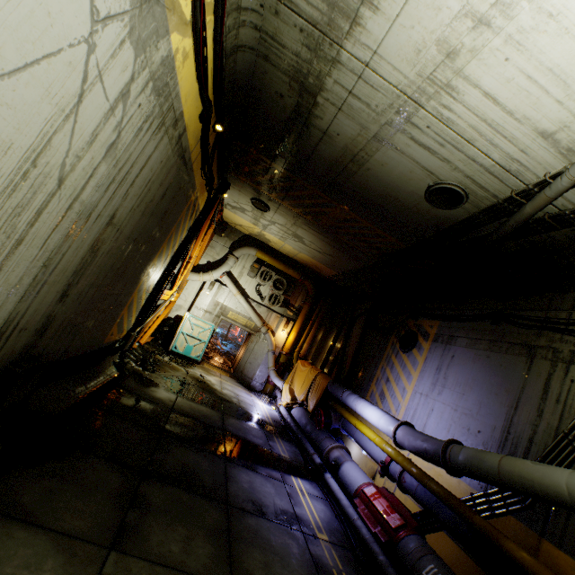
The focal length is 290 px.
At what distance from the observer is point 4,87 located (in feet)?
6.28

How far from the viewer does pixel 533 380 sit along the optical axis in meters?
5.83

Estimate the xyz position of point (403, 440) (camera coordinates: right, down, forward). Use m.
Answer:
(2.61, 3.44, 6.45)

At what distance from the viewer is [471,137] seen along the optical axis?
467cm

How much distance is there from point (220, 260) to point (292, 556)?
1288 centimetres

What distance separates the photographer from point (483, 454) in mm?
4863

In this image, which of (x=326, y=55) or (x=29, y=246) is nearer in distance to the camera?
(x=29, y=246)

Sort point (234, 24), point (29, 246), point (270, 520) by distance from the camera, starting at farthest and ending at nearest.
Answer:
point (270, 520), point (234, 24), point (29, 246)

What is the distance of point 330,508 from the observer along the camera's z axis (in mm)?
6570

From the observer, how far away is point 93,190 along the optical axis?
340 centimetres

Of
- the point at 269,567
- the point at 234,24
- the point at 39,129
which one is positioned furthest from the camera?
the point at 234,24

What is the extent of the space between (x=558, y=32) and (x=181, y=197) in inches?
256

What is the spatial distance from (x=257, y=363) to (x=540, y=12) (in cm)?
1470

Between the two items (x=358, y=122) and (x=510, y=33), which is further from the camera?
(x=358, y=122)

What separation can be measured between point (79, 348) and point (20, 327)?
92.3 inches

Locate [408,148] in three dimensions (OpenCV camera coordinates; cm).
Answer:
(230, -264, 547)

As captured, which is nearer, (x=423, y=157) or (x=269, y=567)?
(x=269, y=567)

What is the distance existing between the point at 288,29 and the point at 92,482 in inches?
284

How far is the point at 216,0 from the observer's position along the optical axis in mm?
3744

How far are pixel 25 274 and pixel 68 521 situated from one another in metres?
2.82

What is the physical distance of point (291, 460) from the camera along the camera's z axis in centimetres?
817

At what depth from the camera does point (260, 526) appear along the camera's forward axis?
15.6 ft

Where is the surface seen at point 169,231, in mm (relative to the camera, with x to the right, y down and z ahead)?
(-2938, -1396, 7148)
